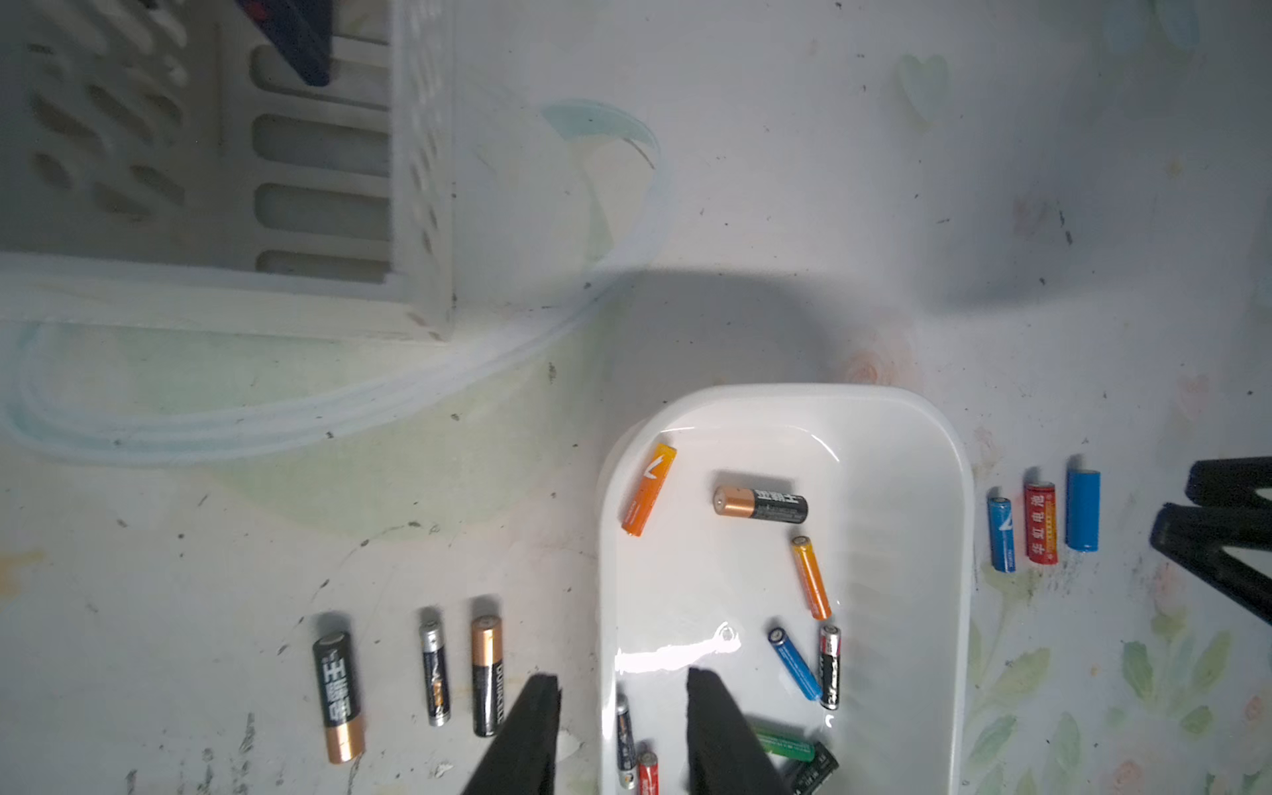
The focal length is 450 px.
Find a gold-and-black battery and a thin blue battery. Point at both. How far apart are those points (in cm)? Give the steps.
Gold-and-black battery: at (333, 650), depth ≈ 18.5 cm
Thin blue battery: at (1000, 506), depth ≈ 26.9 cm
Gap in the image plane ≈ 35.1 cm
Depth gap = 26.9 - 18.5 = 8.4 cm
Total distance = √(gap in the image plane² + depth gap²) = √(35.1² + 8.4²) = 36.1 cm
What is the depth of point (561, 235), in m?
0.20
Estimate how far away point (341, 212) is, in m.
0.18
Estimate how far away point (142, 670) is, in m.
0.18
